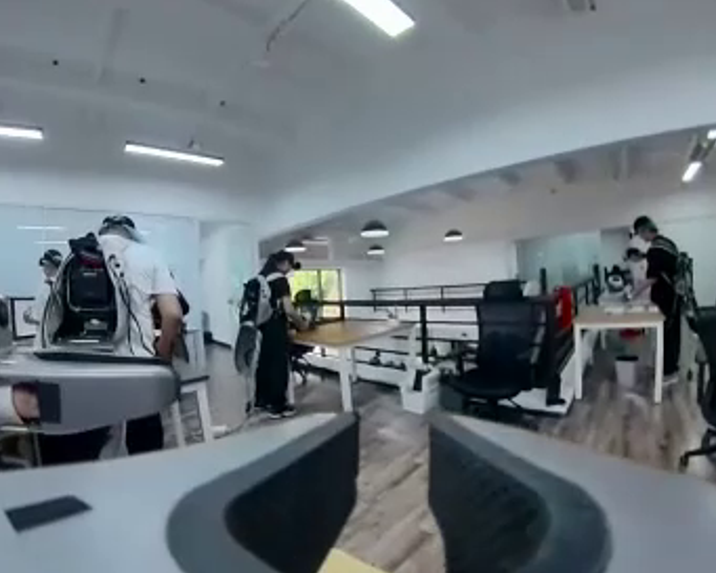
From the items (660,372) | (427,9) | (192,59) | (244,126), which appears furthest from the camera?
(244,126)

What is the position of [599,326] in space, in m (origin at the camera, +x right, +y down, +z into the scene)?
(2.036, 0.380, 2.229)

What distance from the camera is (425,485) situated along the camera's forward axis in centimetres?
170.2

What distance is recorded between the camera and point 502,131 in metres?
2.41

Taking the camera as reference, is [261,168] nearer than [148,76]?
No

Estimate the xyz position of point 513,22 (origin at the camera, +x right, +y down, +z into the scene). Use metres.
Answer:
(1.412, -2.506, 2.163)

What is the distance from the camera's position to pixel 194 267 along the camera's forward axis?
15.906 feet

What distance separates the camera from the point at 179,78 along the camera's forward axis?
3.17 meters

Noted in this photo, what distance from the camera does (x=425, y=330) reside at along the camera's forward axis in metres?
3.20

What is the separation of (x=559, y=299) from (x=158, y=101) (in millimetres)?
5140

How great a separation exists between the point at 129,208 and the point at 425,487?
16.243ft

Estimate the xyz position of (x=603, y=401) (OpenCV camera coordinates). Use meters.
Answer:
(2.137, 1.081, 2.244)

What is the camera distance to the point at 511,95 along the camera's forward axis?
231.0cm

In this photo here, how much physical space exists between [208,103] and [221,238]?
2.31 m

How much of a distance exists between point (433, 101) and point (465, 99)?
372 mm

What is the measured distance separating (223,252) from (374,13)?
4.76 metres

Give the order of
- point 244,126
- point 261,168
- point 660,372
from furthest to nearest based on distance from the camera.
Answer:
point 261,168 → point 244,126 → point 660,372

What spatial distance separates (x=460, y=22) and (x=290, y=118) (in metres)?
2.86

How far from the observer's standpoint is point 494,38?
91.52 inches

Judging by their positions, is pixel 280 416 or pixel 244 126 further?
pixel 244 126

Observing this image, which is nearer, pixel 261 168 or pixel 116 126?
pixel 116 126

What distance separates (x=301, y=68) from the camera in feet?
10.68

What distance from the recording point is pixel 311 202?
438.7 centimetres
